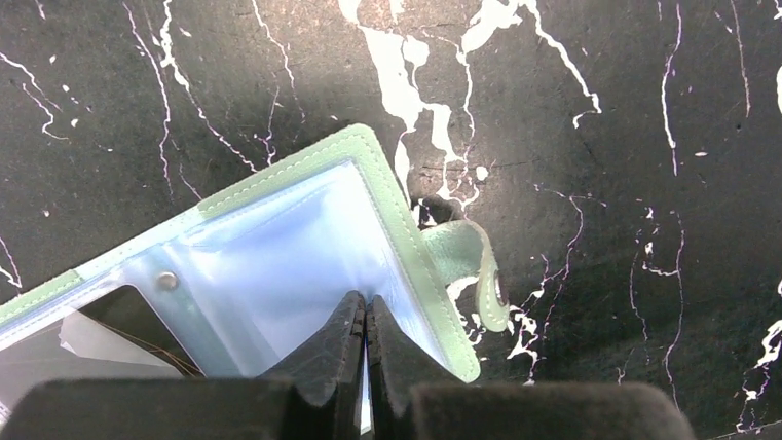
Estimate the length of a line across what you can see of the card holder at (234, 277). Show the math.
Real size ≈ 16.0 cm
Edges: (7, 303), (488, 243)
Size in the image = √((488 − 7)² + (303 − 243)²) = 485 px
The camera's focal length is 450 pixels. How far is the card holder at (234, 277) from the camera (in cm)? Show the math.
Depth = focal length × real size ÷ size in the image = 450 × 16.0 ÷ 485 = 14.8 cm
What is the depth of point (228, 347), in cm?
15.4
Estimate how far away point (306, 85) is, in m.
0.131
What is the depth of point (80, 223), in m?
0.135
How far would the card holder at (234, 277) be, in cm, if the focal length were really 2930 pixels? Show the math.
Depth = focal length × real size ÷ size in the image = 2930 × 16.0 ÷ 485 = 96.7 cm
